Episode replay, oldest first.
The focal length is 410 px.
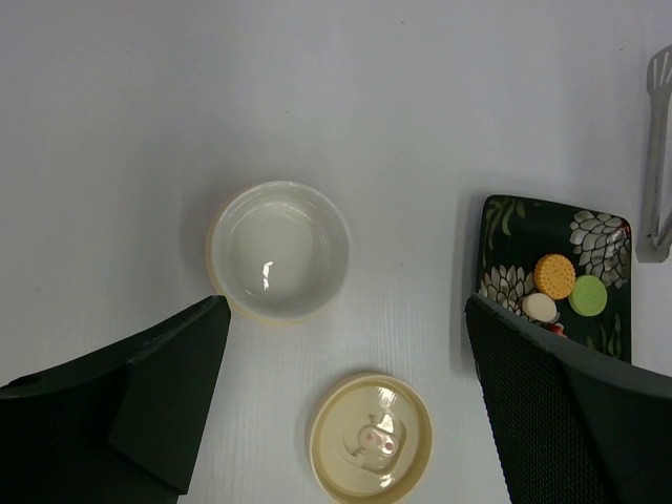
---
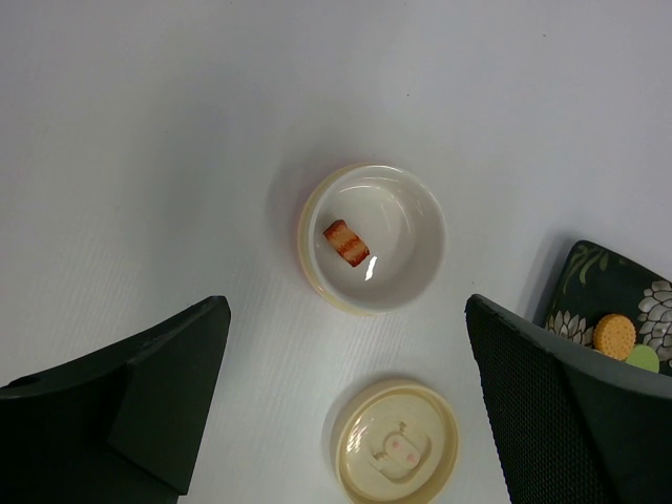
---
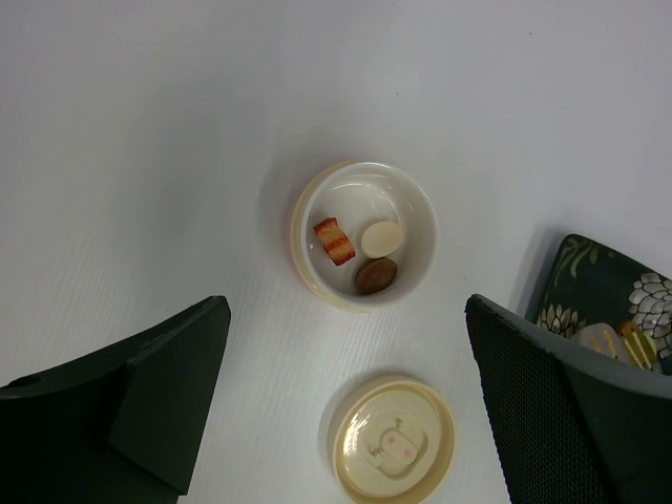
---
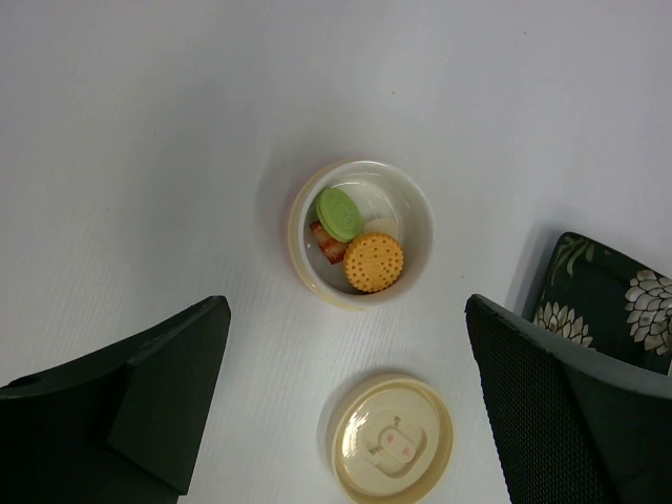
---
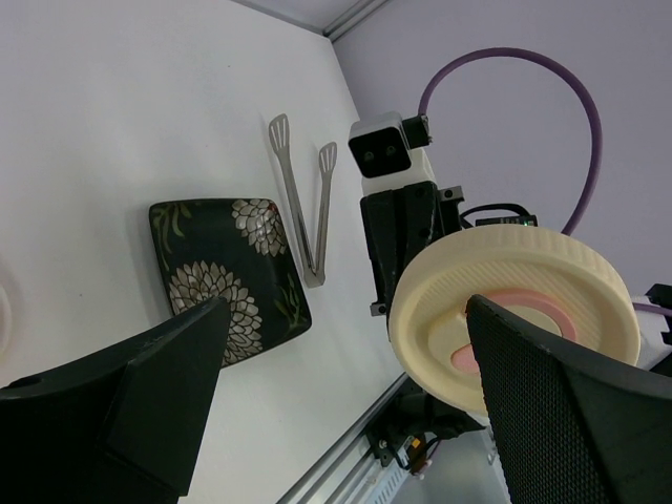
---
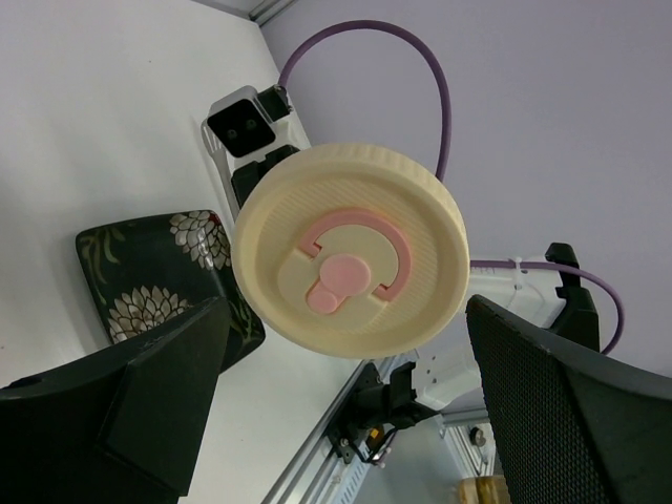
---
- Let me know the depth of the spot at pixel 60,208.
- Close to 0.398 m.
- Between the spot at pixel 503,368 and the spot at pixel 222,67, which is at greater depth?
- The spot at pixel 222,67 is more distant.
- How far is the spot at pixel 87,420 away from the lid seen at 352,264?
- About 0.133 m apart.
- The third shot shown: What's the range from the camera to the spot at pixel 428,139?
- I'd estimate 0.372 m.
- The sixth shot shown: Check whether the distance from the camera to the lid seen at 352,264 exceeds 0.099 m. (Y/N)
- Y.
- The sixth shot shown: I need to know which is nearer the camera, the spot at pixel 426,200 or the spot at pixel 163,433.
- The spot at pixel 163,433 is nearer the lens.
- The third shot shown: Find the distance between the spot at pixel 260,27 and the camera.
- It's roughly 0.326 m from the lens.
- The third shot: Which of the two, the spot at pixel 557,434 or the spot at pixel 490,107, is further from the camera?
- The spot at pixel 490,107 is further away.
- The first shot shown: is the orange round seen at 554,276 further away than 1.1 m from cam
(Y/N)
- N.
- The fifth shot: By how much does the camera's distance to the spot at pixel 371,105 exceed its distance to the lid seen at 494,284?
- 0.748 m.
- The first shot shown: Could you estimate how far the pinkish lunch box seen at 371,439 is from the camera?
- Approximately 0.369 m.
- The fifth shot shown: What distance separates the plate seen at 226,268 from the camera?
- The depth is 0.502 m.
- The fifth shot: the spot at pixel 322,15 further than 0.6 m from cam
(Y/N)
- Y.
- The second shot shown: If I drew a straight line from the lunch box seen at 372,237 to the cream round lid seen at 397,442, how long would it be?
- About 0.182 m.
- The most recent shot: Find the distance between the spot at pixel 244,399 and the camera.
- The depth is 0.516 m.
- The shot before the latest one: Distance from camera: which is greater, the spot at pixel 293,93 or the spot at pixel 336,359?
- The spot at pixel 293,93 is the more distant one.
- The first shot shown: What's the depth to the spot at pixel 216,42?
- 0.370 m.
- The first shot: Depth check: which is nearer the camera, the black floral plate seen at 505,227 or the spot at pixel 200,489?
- The spot at pixel 200,489, by the look of it.
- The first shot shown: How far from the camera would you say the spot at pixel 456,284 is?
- Close to 0.415 m.
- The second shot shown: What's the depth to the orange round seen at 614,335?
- The depth is 0.411 m.
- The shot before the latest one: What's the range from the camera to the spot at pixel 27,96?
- 0.388 m, roughly.
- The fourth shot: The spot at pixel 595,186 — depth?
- Looks like 0.439 m.
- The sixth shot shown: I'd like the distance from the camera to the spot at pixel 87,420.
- The camera is 0.073 m from the spot at pixel 87,420.
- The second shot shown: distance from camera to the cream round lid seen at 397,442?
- It's about 0.359 m away.
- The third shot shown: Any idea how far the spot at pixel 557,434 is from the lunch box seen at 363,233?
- It's about 0.264 m.
